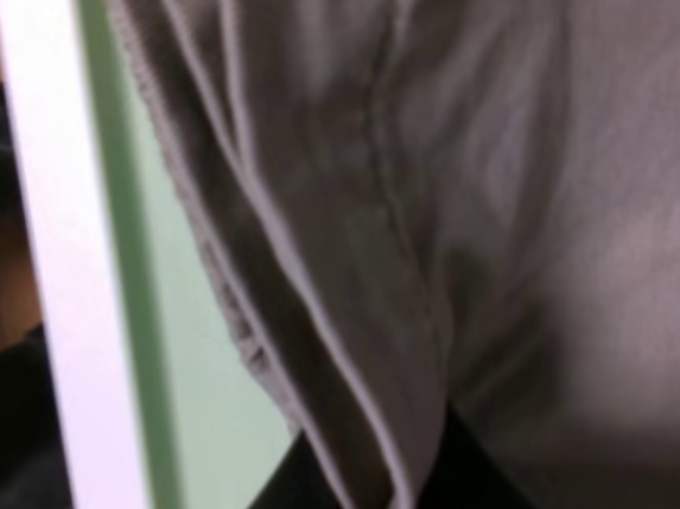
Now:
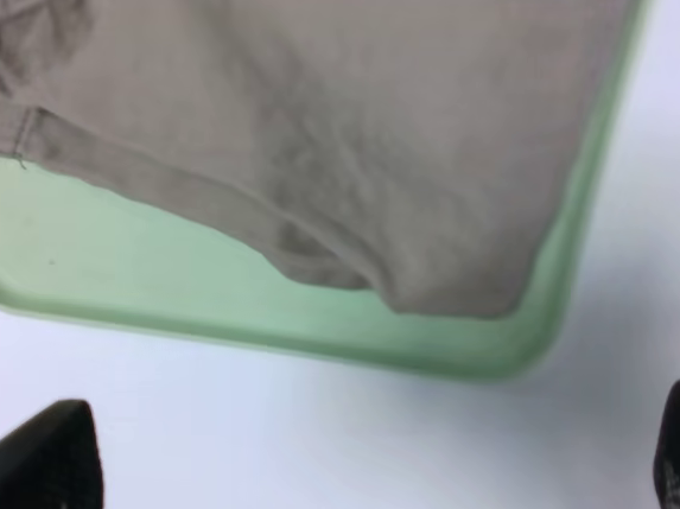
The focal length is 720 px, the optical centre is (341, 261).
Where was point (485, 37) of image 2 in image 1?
out of view
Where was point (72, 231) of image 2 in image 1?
out of view
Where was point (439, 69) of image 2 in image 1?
out of view
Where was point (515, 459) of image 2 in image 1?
out of view
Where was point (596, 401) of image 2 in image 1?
out of view
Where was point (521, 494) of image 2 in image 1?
out of view
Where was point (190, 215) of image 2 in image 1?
out of view
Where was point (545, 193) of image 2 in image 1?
out of view
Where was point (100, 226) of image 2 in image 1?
out of view
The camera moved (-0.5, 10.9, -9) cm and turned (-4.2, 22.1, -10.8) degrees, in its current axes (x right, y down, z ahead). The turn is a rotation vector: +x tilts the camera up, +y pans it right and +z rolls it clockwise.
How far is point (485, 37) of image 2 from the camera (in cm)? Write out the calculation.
Same point in image 1: out of view, so can't triangulate
Estimated depth ≈ 30.5 cm
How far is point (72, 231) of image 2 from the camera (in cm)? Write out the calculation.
Same point in image 1: out of view, so can't triangulate
Estimated depth ≈ 31.7 cm
